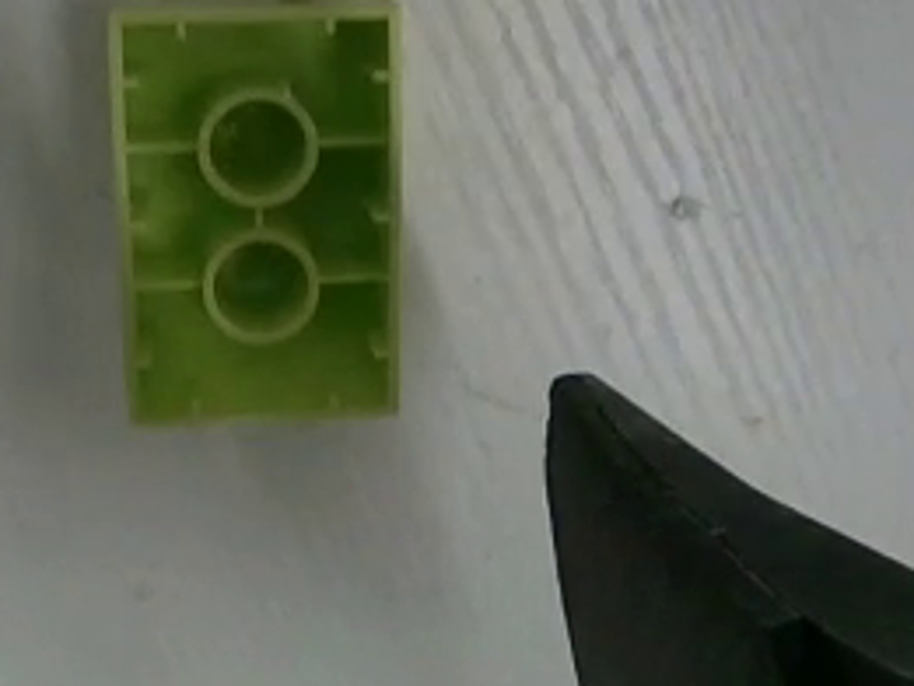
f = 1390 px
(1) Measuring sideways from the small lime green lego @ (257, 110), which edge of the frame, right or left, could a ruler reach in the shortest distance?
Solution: left
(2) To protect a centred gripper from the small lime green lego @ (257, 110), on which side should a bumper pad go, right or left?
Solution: left
